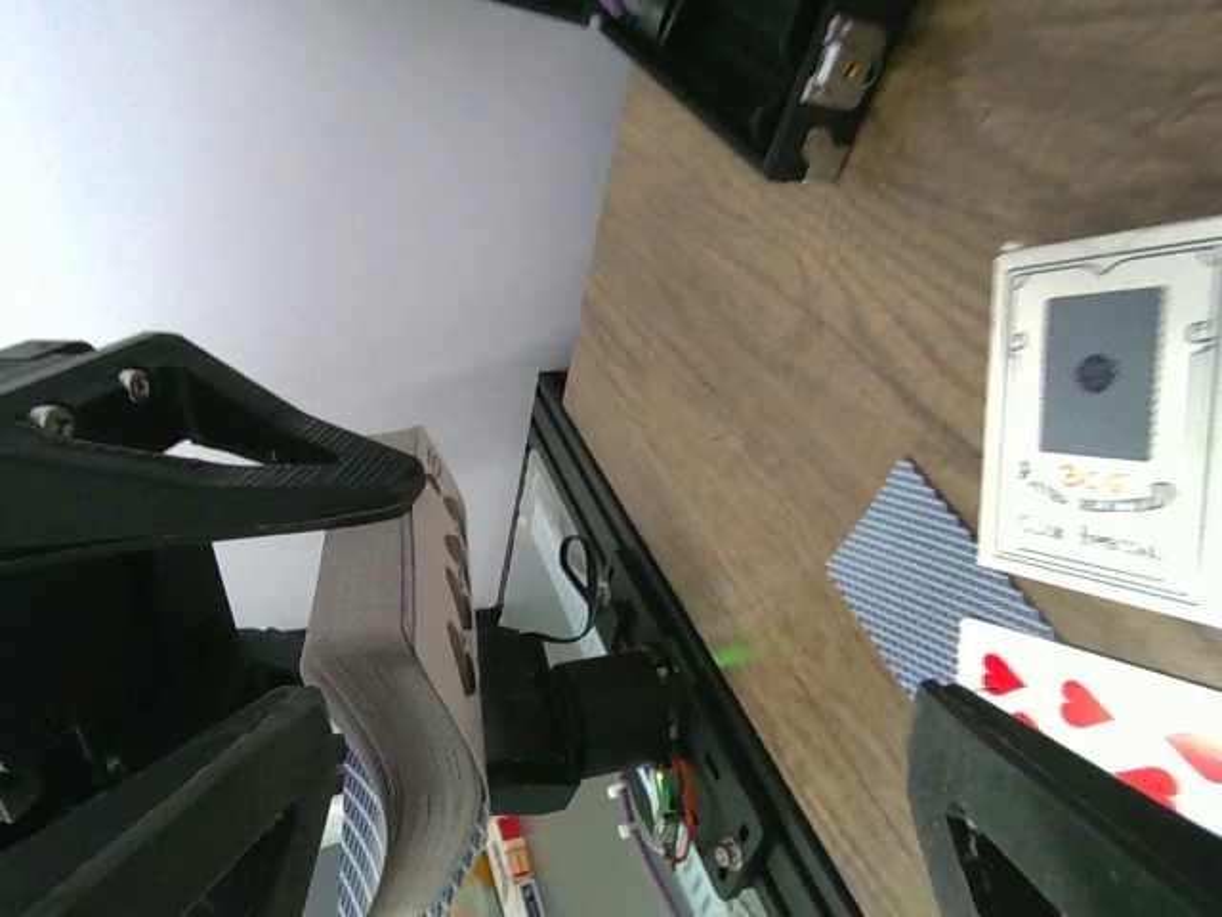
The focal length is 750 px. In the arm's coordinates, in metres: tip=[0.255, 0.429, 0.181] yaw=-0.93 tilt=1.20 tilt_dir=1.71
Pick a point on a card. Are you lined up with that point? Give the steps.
Card: at (1142, 725)
Where the gripper would land if it went straight down: right of the image
Gap right in the image ≈ -0.036 m
Gap up in the image ≈ -0.032 m
Image right, in the arm's axes = (cos(yaw), sin(yaw)) = (cos(-0.93), sin(-0.93)) = (0.598, -0.802)
Image up, in the arm's axes = (-sin(yaw), cos(yaw)) = (0.802, 0.598)
Move = gap right × image right + gap up × image up = -0.036 × (0.598, -0.802) + (-0.032) × (0.802, 0.598) = (-0.047, 0.010) m
New position = tip + move = (0.255, 0.429) + (-0.047, 0.010) = (0.208, 0.439) m
Length of the move = √((-0.047)² + 0.010²) = 0.048 m
Lined up (within 0.02 m)? 0.048 ≥ 0.02, so no
